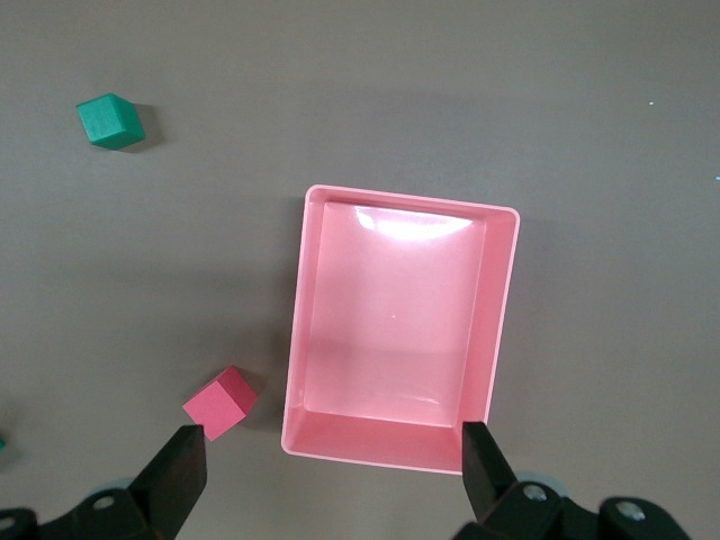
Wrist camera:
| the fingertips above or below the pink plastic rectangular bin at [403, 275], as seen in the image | below |
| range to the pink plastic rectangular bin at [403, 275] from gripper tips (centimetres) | 43.2 |
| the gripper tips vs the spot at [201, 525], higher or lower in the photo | higher |
